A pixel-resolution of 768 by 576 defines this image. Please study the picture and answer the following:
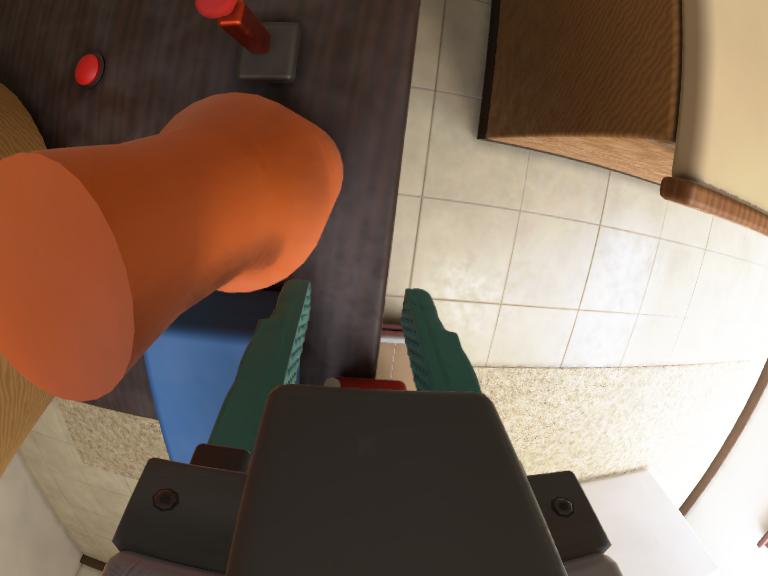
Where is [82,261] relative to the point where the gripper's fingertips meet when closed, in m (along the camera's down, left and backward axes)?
(-0.011, 0.044, 0.113)

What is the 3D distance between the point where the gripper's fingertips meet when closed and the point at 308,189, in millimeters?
57

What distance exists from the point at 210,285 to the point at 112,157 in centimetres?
5.3

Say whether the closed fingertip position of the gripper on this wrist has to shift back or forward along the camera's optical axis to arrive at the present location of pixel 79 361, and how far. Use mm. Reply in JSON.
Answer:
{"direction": "back", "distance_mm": 106}

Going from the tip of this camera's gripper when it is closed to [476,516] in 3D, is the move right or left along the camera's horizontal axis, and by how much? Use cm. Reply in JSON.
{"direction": "right", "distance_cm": 2.1}

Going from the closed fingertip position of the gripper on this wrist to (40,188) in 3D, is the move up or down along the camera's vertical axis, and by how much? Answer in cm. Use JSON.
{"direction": "up", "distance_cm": 2.5}

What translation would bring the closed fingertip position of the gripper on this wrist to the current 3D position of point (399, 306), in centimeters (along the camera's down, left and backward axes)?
(6.1, -6.8, -120.6)

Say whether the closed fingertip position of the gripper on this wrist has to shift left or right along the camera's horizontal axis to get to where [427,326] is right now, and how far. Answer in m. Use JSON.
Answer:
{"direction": "right", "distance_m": 0.028}

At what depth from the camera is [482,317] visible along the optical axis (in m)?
1.413

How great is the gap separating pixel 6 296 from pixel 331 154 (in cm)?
21.1

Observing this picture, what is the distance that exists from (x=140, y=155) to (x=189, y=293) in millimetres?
38

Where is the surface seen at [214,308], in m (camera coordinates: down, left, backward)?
(0.019, 0.157, -0.331)

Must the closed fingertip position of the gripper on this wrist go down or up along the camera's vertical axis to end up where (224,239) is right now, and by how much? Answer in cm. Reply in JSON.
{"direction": "up", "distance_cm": 2.0}

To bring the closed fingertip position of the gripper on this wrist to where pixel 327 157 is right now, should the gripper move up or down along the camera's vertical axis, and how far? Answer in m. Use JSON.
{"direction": "up", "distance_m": 0.079}

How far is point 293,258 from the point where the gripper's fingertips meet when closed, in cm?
4.4

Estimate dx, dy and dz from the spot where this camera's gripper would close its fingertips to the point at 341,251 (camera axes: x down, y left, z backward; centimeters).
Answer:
(-4.3, 3.1, -21.8)

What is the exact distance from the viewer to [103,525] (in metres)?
1.836

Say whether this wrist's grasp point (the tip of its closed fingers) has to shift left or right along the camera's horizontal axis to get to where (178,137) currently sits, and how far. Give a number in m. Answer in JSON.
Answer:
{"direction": "left", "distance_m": 0.054}

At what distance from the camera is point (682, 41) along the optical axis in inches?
12.61

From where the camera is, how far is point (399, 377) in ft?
4.117
